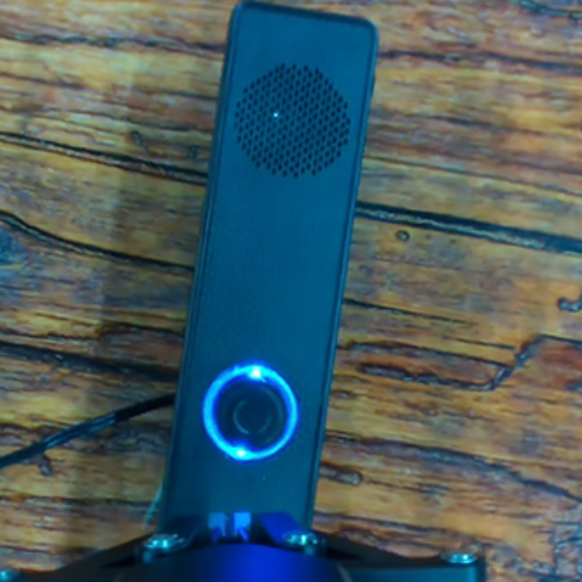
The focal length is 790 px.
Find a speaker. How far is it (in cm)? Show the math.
Position in the image: (301, 53)
Edges: (197, 261), (343, 281)
Apparent size = √((343 - 197)² + (281 - 261)²) = 147 px
Actual size ≈ 5.7 cm
Distance from the camera = focal length × actual size / apparent size = 790 × 5.7 / 147 = 30.6 cm
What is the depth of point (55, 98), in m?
0.370
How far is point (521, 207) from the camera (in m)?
0.359
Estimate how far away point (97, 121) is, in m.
0.370
